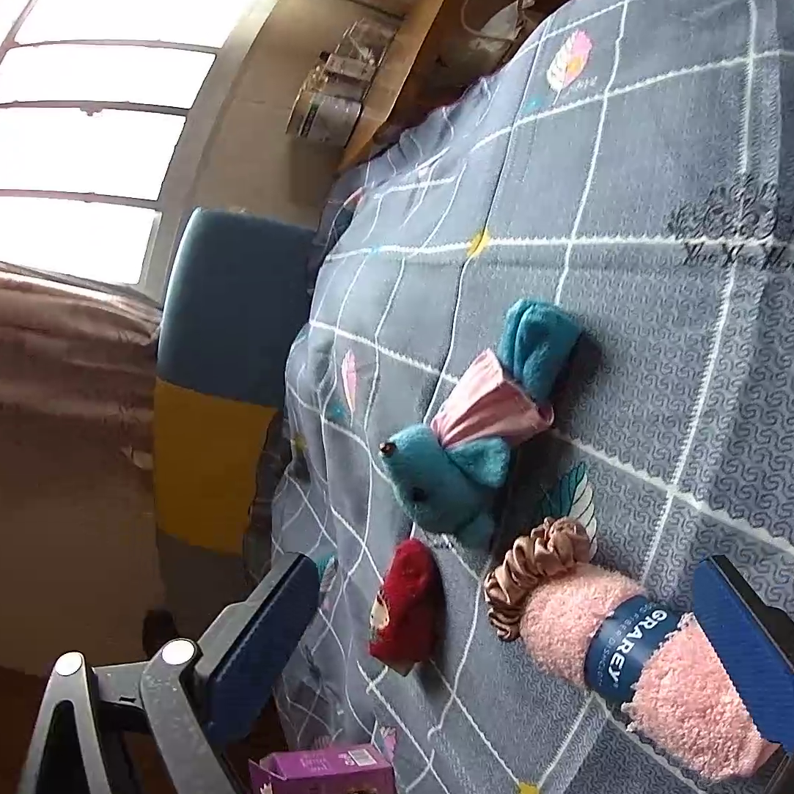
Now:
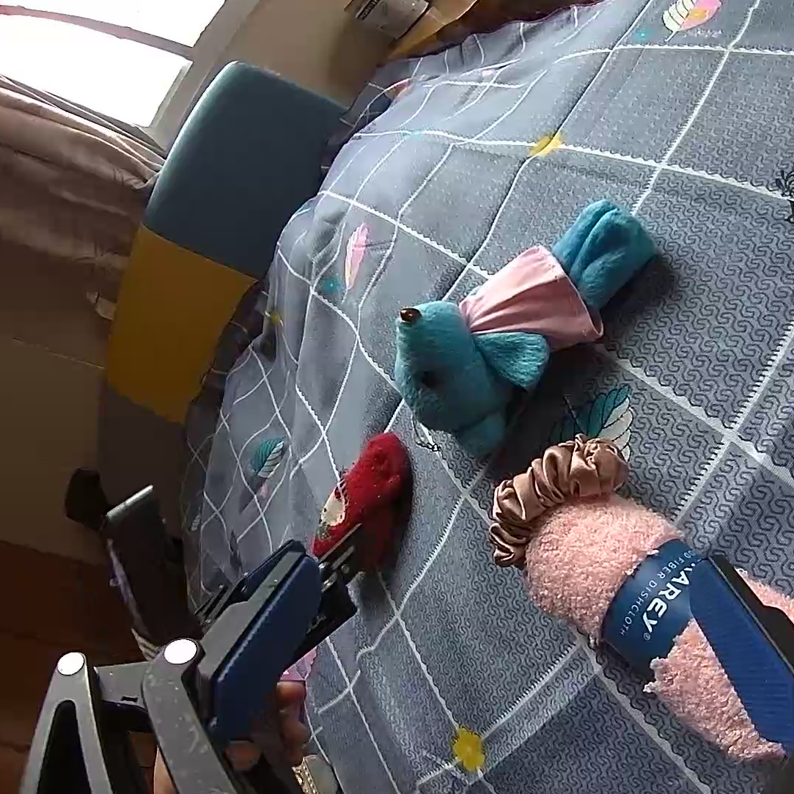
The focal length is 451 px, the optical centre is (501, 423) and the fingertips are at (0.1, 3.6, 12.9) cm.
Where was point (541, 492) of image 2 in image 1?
[517, 578]
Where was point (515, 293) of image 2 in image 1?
[470, 405]
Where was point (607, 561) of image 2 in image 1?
[574, 628]
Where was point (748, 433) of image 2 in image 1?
[687, 485]
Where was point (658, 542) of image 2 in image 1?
[615, 603]
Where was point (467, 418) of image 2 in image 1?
[460, 519]
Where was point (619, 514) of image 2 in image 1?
[581, 584]
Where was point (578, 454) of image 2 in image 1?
[539, 541]
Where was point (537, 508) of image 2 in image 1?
[518, 591]
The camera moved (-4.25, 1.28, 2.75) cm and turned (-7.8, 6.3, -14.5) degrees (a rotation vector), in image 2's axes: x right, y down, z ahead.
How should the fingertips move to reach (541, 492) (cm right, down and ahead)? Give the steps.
Same point in image 1: (517, 578)
Lens distortion: small
Corrected for the turn = (517, 578) rotated by (7.8, -6.3, 14.5) degrees = (437, 506)
Shift in x = 437 - 541 = -104 px
Pixels from centre = 437 - 501 = -64 px
Depth = (focal length * move right - pixels from centre * move ahead) / shift = (451 * (-4.25) - (-64) * 2.75) / (-104) = (-1916.75 - (-176)) / (-104) = -1740.75 / (-104) = 16.7 cm
Right of the camera = (x - centre x) * depth / focal length = (541 - 501) * 16.7 / 451 = 1.5 cm
Down from the camera = (y - centre y) * depth / focal length = (492 - 423) * 16.7 / 451 = 2.6 cm
From the fingertips = (right, down, depth) - fingertips = (1.5, 2.6, 16.7) - (0.1, 3.6, 12.9) = (1.4, -1.0, 3.8) cm
Would the fingertips close on that exact spot? no
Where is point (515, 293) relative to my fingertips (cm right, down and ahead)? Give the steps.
Same point in image 1: (470, 405)
Lens distortion: small
Corrected for the turn = (470, 405) rotated by (7.8, -6.3, 14.5) degrees = (433, 329)
Shift in x = 433 - 515 = -82 px
Pixels from centre = 433 - 501 = -68 px
Depth = (focal length * move right - pixels from centre * move ahead) / shift = (451 * (-4.25) - (-68) * 2.75) / (-82) = (-1916.75 - (-187)) / (-82) = -1729.75 / (-82) = 21.1 cm
Right of the camera: about 0.7 cm
Down from the camera: about -6.3 cm
From the fingertips = (right, down, depth) - fingertips = (0.7, -6.3, 21.1) - (0.1, 3.6, 12.9) = (0.6, -9.9, 8.2) cm
Would the fingertips close on that exact spot? no
